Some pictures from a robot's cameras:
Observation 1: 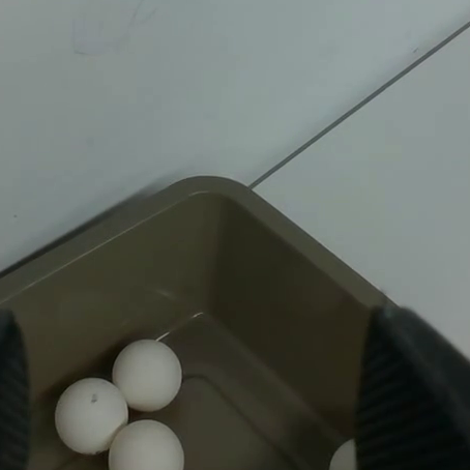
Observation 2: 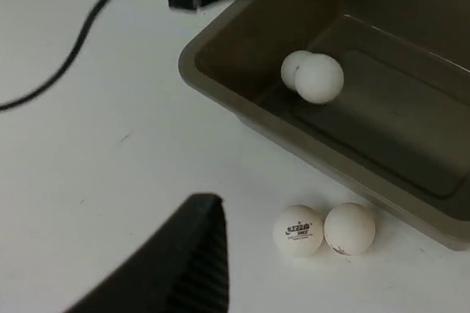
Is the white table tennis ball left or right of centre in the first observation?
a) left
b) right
a

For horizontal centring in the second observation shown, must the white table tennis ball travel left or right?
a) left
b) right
a

